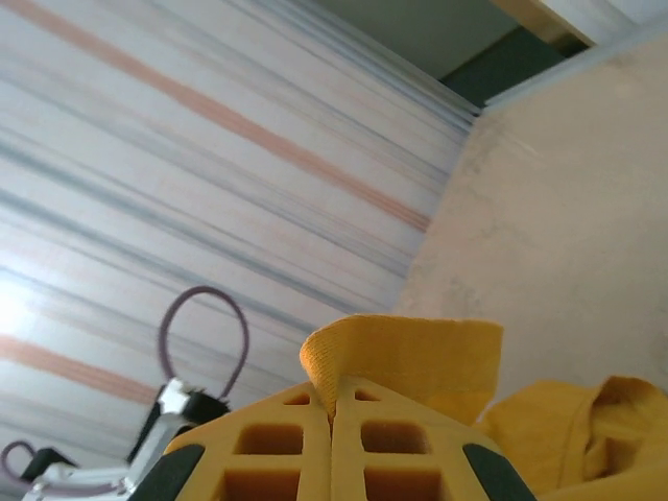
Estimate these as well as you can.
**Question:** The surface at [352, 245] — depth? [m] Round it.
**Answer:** 0.83

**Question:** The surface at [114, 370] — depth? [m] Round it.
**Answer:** 0.73

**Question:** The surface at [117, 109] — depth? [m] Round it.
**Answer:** 0.71

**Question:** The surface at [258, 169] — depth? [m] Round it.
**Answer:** 0.78

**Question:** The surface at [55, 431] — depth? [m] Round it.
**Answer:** 0.71

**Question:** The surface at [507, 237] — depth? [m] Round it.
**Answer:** 0.56

